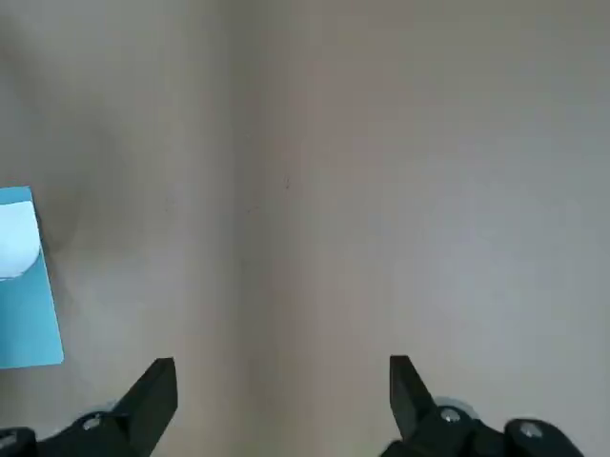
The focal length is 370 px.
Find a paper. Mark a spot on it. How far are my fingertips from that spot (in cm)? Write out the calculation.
Where the fingertips would meet: pixel (286, 359), depth ≈ 15.6 cm
Paper: pixel (20, 240), depth ≈ 60.3 cm
Ahead = object depth - fingertip depth = 60.3 - 15.6 = 44.7 cm
Right of the fingertips ≈ -46.3 cm
Down from the fingertips ≈ -3.8 cm
Distance = √(ahead² + right² + down²) = √(44.7² + (-46.3)² + (-3.8)²) = 64.5 cm
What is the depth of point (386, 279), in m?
0.615
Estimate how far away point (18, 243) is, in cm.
60.4
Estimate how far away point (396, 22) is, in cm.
55.6
